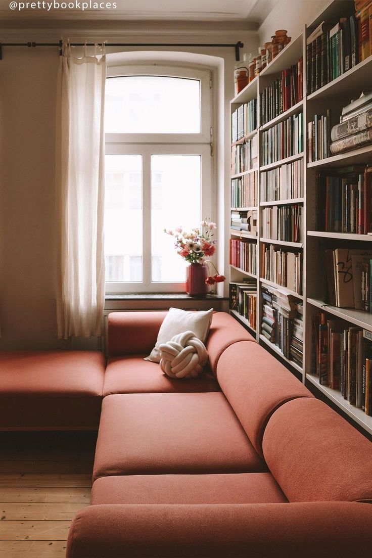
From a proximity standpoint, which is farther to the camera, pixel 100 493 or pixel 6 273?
pixel 6 273

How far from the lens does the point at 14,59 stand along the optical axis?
3873 mm

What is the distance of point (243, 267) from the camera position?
3631mm

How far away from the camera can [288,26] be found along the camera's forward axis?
3178 millimetres

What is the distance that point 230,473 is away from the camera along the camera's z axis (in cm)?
197

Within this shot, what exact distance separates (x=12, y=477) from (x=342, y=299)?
1990 millimetres

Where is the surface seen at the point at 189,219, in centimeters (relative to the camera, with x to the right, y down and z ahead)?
(3, -50, 430)

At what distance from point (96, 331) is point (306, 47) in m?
2.49

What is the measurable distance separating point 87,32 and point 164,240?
5.60 feet

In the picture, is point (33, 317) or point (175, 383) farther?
point (33, 317)

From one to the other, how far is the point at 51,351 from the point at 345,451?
273cm

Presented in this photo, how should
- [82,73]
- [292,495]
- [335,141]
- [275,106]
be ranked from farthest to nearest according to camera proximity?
1. [82,73]
2. [275,106]
3. [335,141]
4. [292,495]

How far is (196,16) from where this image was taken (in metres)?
3.76

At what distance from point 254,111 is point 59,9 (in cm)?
163

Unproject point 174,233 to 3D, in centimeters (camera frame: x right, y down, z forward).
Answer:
(-9, -36, 405)

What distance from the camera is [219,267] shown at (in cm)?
425

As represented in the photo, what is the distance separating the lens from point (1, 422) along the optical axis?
2973mm

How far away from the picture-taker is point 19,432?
11.0ft

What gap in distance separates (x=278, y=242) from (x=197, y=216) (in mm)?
1637

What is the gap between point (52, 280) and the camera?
4000 mm

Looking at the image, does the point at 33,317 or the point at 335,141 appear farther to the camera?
the point at 33,317

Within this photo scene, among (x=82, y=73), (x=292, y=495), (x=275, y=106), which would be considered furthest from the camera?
(x=82, y=73)

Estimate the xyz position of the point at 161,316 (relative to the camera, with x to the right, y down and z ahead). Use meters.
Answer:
(-0.18, 0.27, 3.70)
